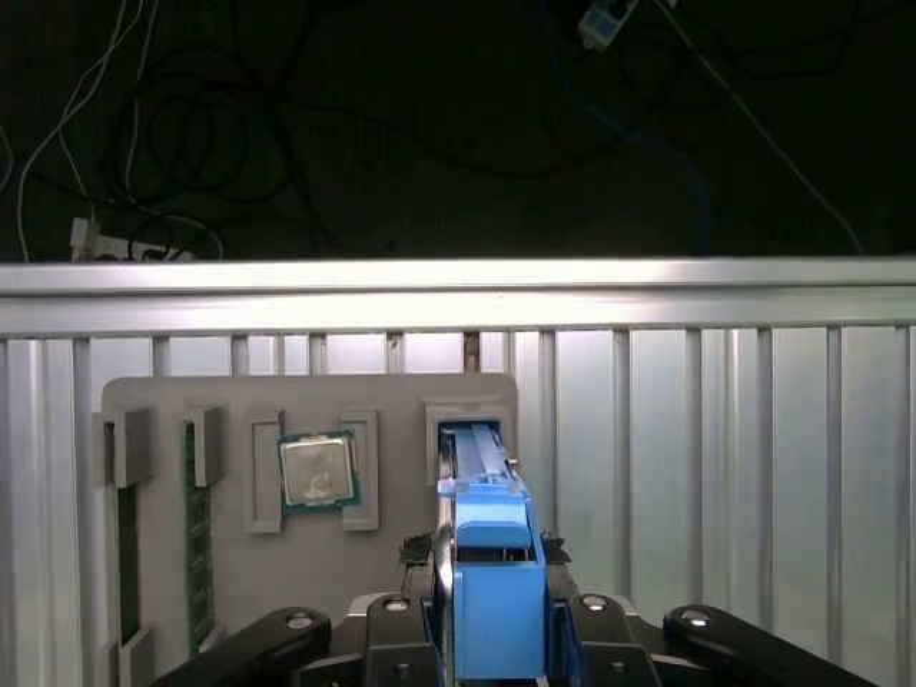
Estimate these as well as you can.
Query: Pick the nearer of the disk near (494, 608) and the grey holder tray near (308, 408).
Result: I'd say the disk.
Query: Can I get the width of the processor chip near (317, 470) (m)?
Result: Looks like 0.036 meters.
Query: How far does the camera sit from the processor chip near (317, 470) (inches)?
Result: The processor chip near (317, 470) sits about 10.6 inches away.
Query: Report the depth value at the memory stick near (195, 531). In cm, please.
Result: Maybe 26.2 centimeters.
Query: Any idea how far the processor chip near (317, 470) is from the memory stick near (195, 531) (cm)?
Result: Straight line: 6.2 centimeters.
